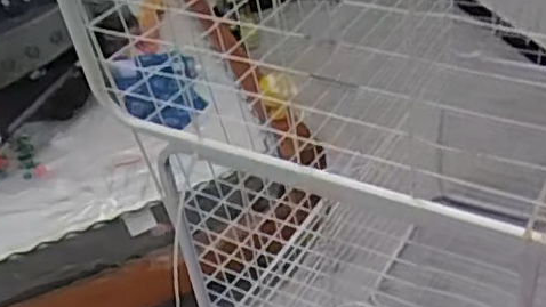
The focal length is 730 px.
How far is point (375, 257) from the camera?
2.016 metres

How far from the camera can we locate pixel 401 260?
2028mm

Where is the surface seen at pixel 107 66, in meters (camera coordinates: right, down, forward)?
(-0.200, -0.103, 0.914)

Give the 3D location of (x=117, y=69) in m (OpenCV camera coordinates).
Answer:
(-0.190, -0.101, 0.919)

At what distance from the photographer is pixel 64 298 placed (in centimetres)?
167.5

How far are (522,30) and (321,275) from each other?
79.2cm

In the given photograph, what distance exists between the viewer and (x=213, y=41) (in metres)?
1.075

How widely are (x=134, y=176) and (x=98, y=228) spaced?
15.4 cm

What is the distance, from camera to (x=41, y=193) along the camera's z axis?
165.6 cm

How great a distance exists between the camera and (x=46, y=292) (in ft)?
5.373

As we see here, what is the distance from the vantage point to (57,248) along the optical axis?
5.160ft

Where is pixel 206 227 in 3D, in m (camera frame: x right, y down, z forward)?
(-0.094, 0.107, 1.032)

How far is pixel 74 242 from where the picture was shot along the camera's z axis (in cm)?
157.9

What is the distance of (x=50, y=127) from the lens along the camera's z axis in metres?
1.763
